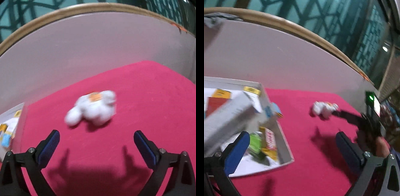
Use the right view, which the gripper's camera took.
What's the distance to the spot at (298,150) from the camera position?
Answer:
Close to 22.7 cm.
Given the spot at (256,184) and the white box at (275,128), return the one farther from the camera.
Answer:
The white box at (275,128) lies farther out.
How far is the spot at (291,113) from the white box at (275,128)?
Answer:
About 12.3 cm, straight-line.
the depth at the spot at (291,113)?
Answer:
34.5 cm or so.
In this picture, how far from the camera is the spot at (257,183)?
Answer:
It's roughly 12.0 cm from the lens.
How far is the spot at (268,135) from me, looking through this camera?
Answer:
It's roughly 18.6 cm from the lens.
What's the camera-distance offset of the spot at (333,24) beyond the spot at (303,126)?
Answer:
by 35.6 cm
